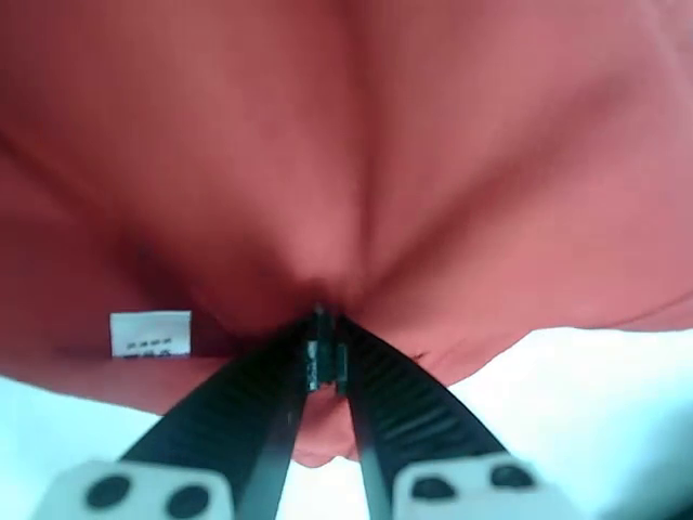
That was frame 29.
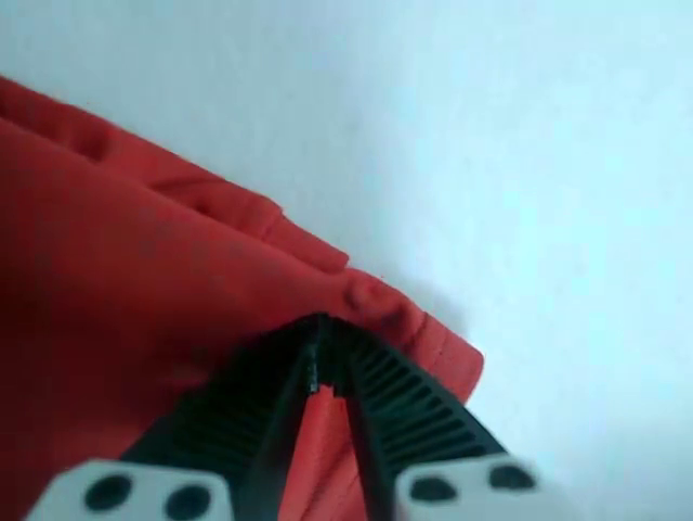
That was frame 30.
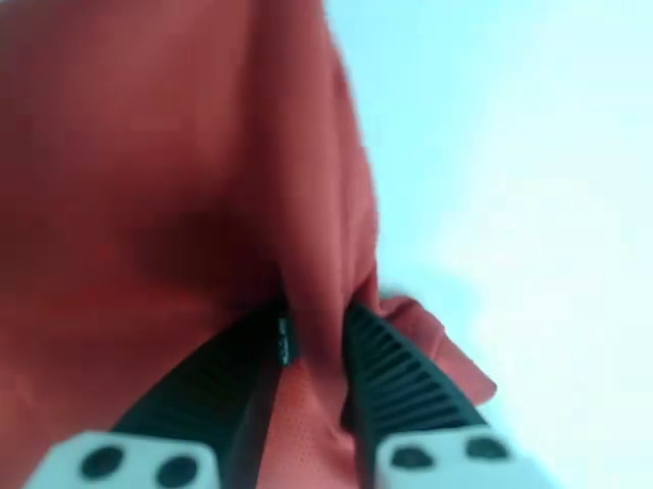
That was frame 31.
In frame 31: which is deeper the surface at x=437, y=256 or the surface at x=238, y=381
the surface at x=437, y=256
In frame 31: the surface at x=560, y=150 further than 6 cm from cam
yes
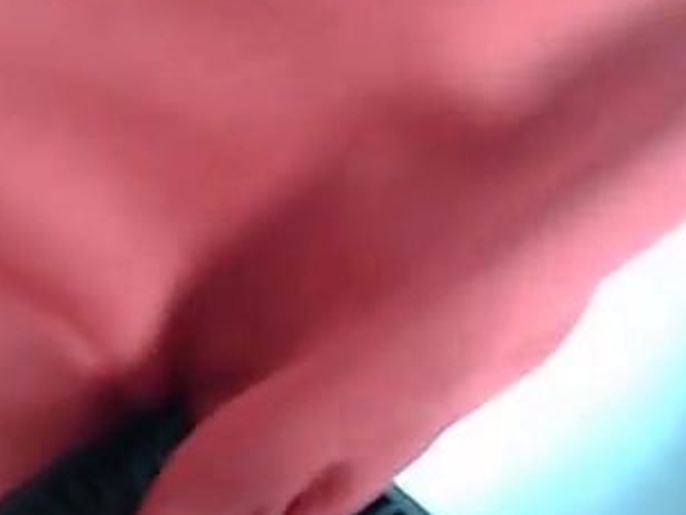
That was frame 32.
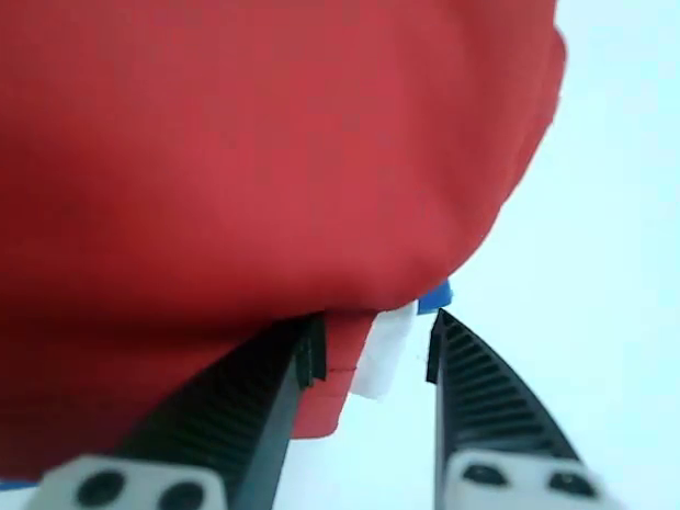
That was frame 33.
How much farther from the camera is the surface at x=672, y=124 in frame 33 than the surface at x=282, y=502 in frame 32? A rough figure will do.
8 cm
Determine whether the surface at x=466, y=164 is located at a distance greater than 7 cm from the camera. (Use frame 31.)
yes
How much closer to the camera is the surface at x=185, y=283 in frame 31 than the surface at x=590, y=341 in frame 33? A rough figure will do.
8 cm
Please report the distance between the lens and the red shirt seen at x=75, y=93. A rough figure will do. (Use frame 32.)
11 cm
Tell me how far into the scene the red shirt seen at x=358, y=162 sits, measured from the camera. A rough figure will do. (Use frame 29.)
12 cm
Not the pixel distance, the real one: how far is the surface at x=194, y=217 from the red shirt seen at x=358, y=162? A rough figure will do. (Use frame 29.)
5 cm
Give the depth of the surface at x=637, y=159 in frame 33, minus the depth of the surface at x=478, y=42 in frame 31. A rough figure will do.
9 cm
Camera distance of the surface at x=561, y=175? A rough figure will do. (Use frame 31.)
12 cm
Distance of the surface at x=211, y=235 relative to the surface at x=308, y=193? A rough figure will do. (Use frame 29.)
3 cm
